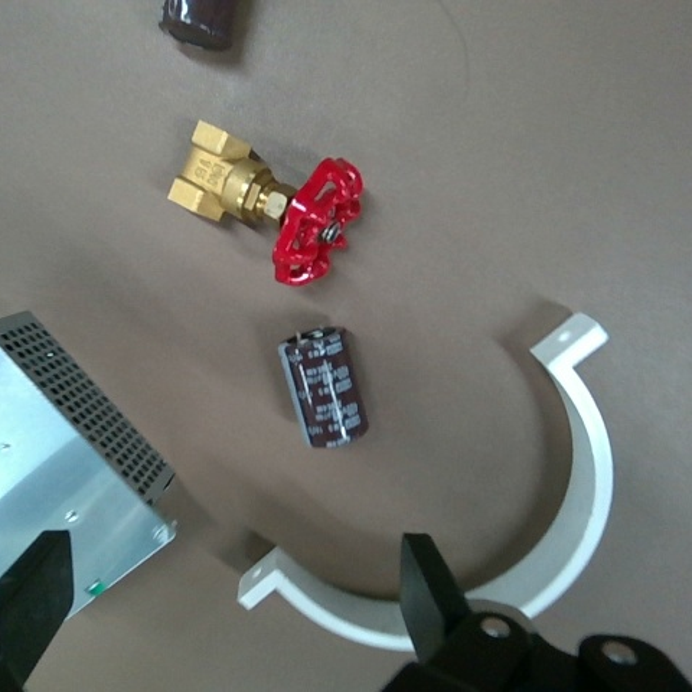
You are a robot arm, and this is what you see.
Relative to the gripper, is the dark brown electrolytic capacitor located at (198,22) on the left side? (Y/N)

Y

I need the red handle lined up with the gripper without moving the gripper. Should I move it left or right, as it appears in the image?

left

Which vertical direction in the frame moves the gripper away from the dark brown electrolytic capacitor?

down

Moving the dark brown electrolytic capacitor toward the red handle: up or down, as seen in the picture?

down

